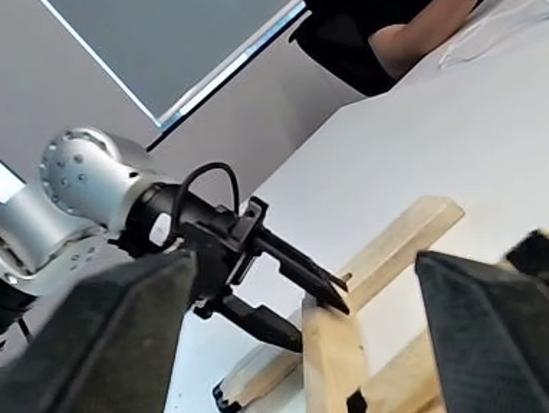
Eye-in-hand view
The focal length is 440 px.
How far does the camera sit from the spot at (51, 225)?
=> 12.2 inches.
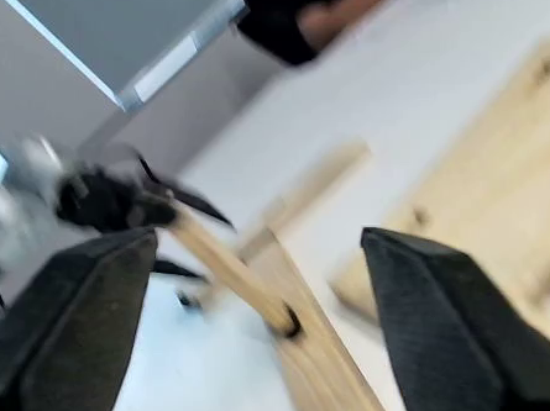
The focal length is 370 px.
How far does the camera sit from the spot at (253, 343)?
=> 11.0 inches.
